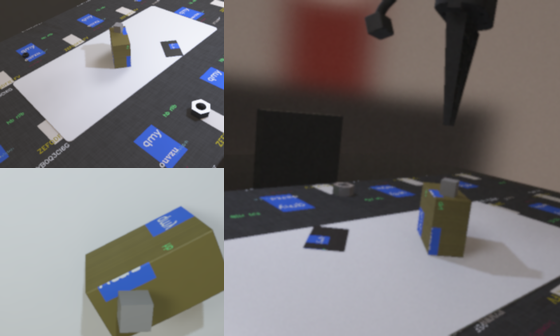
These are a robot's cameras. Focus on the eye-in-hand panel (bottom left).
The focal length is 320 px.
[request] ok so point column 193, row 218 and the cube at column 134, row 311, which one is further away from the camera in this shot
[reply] point column 193, row 218
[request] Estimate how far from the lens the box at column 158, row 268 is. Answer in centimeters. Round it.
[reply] around 22 centimeters
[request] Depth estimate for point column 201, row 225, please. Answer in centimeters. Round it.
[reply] around 23 centimeters
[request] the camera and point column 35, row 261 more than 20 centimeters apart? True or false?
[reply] true
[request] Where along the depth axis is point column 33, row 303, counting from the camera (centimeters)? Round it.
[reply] around 31 centimeters
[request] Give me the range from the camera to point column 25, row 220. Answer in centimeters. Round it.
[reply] around 28 centimeters
